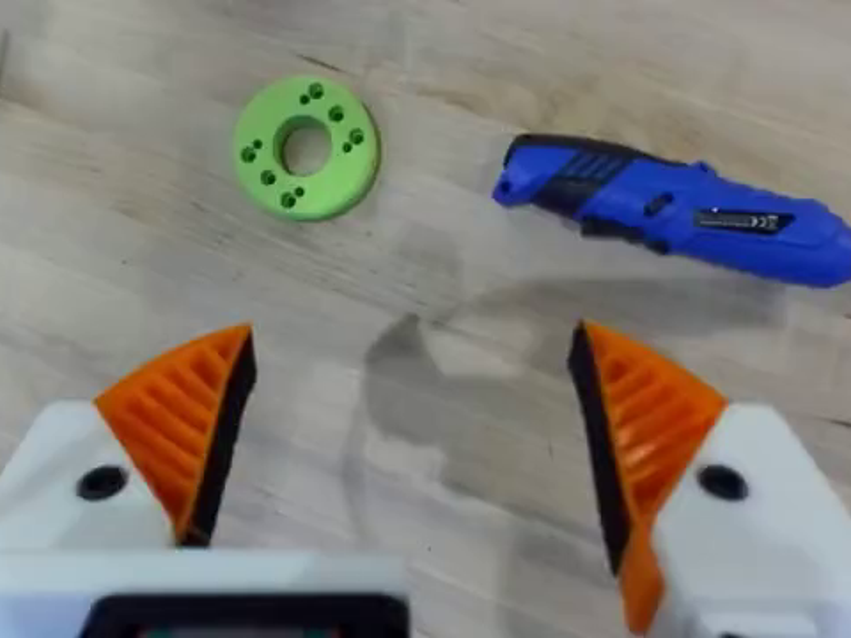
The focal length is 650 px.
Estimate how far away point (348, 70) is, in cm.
41.5
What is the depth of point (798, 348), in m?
0.385
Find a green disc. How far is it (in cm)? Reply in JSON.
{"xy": [304, 100], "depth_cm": 40.2}
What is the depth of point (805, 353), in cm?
38.5
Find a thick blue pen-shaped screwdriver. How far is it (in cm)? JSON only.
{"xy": [658, 202], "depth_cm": 34.9}
